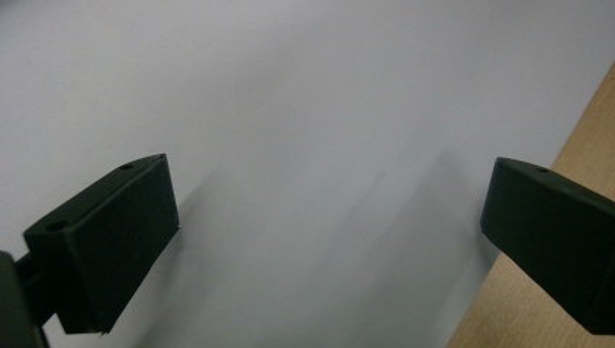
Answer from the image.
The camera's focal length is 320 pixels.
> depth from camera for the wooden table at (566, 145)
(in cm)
about 11.7 cm
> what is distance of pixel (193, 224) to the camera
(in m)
about 0.102 m
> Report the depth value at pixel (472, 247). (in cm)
about 10.2 cm
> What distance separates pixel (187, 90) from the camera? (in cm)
about 12.0 cm
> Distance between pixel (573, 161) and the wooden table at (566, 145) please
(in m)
about 0.006 m
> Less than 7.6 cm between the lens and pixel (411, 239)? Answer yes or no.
no
